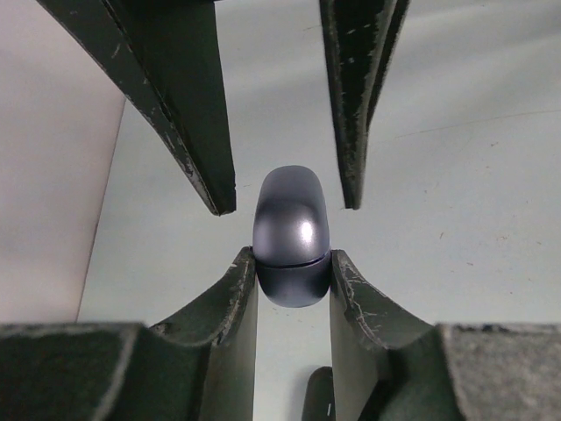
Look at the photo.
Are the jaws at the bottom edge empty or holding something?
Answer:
They are holding something.
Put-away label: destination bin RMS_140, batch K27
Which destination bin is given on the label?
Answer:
RMS_140
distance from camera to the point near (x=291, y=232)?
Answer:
~12.6cm.
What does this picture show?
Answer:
A gripper is holding a shiny, dark grey, rounded object over a pale surface.
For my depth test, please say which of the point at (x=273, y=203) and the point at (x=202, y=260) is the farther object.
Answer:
The point at (x=202, y=260).
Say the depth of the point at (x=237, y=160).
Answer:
~49.5cm.
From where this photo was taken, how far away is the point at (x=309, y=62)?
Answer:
~50.2cm.
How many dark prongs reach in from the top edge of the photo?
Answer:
There are two.
